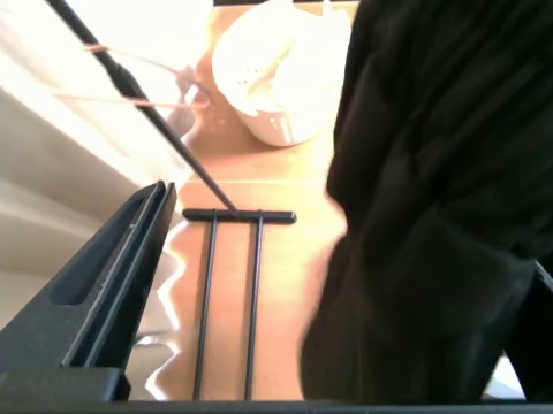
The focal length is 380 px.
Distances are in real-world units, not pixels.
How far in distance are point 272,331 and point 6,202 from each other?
84.7 cm

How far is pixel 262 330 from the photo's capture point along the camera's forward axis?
123.3 cm

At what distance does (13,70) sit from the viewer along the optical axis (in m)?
0.69

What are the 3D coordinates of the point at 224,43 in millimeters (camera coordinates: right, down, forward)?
(-172, -533, 1226)

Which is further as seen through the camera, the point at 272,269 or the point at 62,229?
the point at 272,269

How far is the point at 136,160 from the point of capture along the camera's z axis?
1.16m

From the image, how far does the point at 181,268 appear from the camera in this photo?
1.33m

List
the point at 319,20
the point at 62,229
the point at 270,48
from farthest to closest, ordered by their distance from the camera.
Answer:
the point at 270,48 → the point at 319,20 → the point at 62,229

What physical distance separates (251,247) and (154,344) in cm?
42.9

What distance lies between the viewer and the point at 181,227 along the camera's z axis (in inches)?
53.95

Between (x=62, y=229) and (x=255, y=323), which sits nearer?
(x=62, y=229)

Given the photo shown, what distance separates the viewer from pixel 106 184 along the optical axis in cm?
92.4

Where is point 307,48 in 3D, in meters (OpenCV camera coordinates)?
(0.093, -0.490, 1.165)

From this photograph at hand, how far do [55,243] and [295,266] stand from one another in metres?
0.74

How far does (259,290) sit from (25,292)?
70.8cm

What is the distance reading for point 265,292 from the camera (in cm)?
126.7

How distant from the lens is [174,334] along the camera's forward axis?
1.27 metres

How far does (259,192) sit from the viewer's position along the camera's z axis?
137.5cm

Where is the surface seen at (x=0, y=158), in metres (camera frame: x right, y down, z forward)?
(-0.486, -0.086, 0.667)

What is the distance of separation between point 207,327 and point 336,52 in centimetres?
95.9

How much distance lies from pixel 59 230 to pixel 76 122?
294mm

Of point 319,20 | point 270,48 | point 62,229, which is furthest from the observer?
point 270,48

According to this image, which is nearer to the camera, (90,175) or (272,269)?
(90,175)
